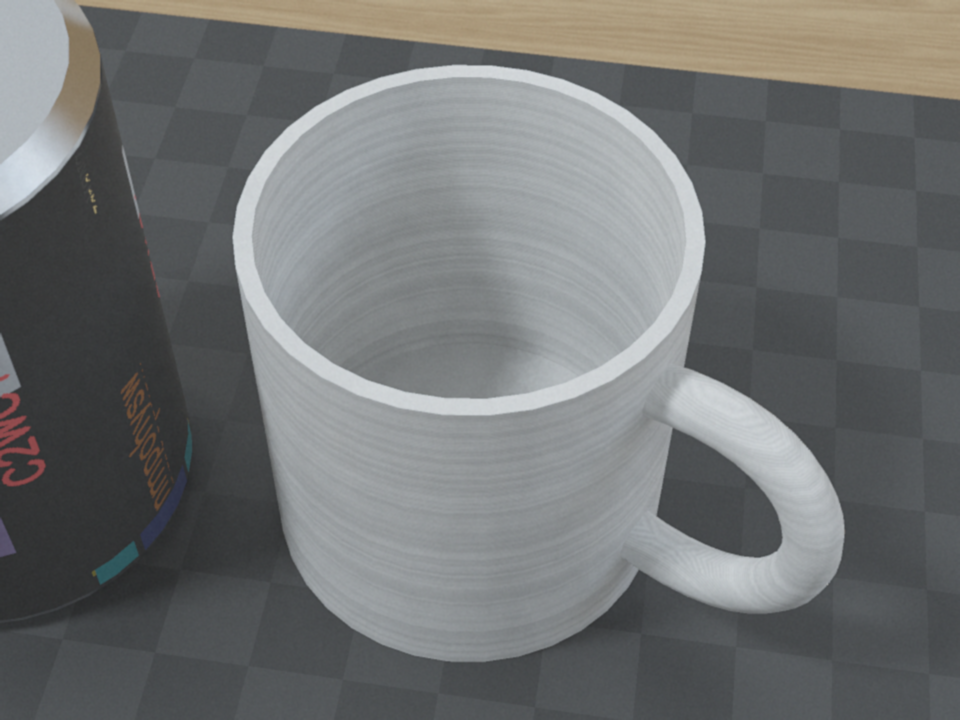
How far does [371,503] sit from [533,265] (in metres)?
0.076

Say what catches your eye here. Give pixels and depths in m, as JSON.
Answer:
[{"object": "mug", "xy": [487, 298], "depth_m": 0.325}]

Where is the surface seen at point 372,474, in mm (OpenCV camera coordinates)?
(-17, 18, 250)

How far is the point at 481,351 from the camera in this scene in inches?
13.24

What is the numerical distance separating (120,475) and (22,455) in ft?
0.087

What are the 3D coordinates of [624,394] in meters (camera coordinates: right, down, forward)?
(0.023, 0.005, 0.242)

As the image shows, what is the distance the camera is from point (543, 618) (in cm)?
28.7

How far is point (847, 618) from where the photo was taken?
0.990 ft

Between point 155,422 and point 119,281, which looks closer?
point 119,281

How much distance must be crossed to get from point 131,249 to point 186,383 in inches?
3.08

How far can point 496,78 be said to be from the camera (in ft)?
0.907

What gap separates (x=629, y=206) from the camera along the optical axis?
11.08 inches

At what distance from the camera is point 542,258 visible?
0.311m

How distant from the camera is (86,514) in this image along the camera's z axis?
0.923ft

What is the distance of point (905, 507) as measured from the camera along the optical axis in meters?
0.317

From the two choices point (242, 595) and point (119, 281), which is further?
point (242, 595)

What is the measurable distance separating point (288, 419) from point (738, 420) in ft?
0.242

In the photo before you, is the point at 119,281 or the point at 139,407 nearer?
the point at 119,281
